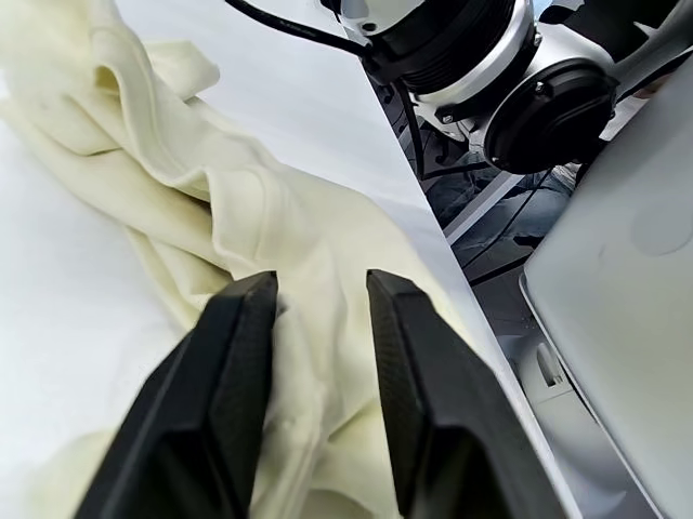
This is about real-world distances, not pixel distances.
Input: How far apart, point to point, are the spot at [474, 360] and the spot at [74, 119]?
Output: 6 inches
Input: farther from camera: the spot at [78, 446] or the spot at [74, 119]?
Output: the spot at [74, 119]
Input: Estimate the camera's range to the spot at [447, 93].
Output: 6 inches
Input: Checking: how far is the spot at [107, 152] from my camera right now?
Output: 5 inches
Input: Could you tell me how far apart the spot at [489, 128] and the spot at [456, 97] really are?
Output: 1 inch
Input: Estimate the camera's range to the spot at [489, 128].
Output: 7 inches
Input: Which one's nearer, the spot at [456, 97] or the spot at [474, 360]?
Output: the spot at [474, 360]
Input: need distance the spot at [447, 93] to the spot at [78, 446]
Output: 8 inches
